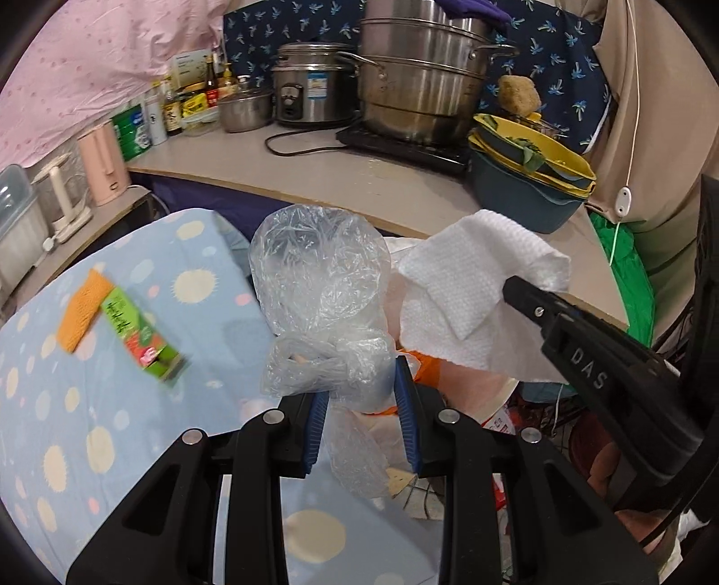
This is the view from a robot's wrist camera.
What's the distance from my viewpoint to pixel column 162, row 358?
Roughly 22.4 cm.
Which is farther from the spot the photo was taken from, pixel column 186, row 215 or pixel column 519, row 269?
My answer is pixel column 186, row 215.
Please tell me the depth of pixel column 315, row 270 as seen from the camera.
12.4 cm or so.
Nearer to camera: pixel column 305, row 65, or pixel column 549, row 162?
Pixel column 549, row 162.
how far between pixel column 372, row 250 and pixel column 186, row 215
44.6 cm or so.
